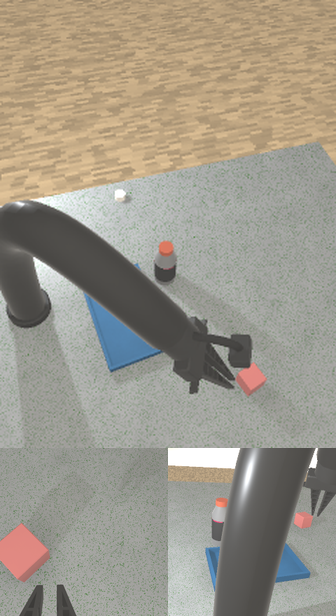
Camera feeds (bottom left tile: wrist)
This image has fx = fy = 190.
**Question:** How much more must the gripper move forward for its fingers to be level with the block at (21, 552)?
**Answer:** 1.5 in.

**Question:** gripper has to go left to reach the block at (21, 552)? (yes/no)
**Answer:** Yes.

